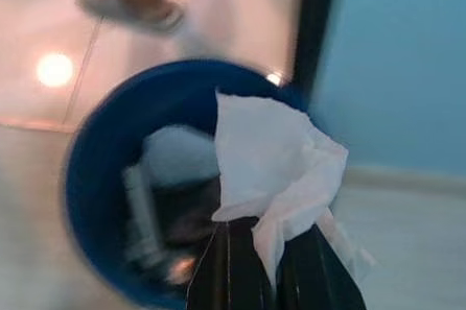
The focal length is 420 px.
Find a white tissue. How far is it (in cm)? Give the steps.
Location: (280, 165)
Edges: (222, 194), (342, 175)
Apparent span = sqrt((342 - 222)^2 + (194 - 175)^2) = 121 px
True span ≈ 2.6 cm
Depth = focal length * true span / apparent span = 420 * 2.6 / 121 = 9.0 cm
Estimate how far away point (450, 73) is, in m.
0.40
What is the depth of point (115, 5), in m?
0.85
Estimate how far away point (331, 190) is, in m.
0.09
